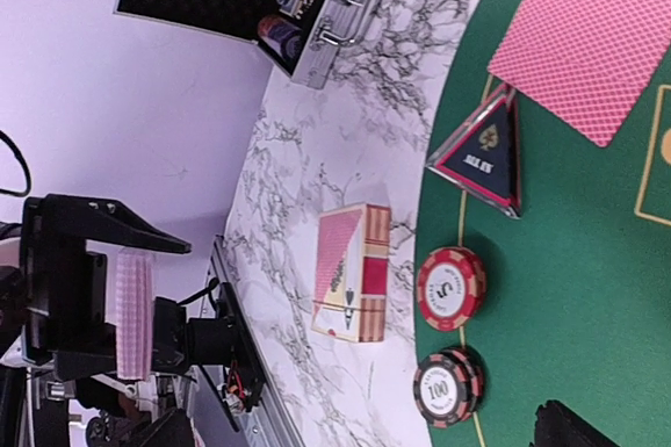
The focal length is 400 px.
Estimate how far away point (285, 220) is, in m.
0.415
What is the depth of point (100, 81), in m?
0.454
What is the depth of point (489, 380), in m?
0.182
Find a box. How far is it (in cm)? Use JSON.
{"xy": [350, 300], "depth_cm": 26.0}
